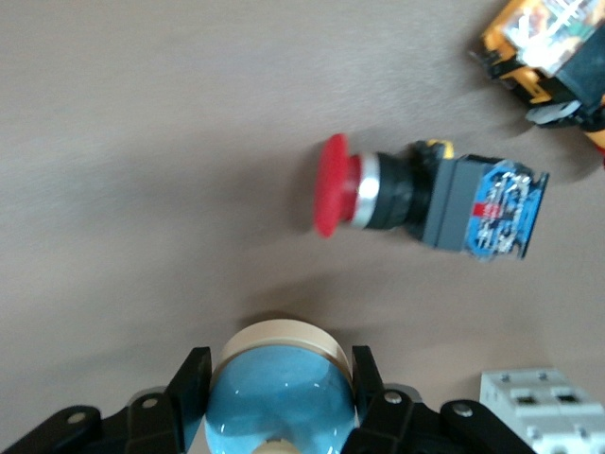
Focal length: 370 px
What's the distance to the blue bell at pixel (278, 388) from the camera position? Depth: 123 mm.
The point at (140, 375) is it farther from camera than the point at (286, 19)? yes
how far away is the point at (410, 302) from the camera in this shot 168 mm or so.
Using depth, how far is the point at (140, 375) from the blue bell at pixel (278, 388)? The distance is about 94 mm.
